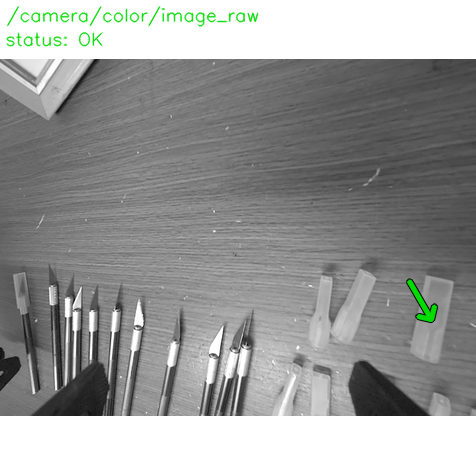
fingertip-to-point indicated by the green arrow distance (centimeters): 11
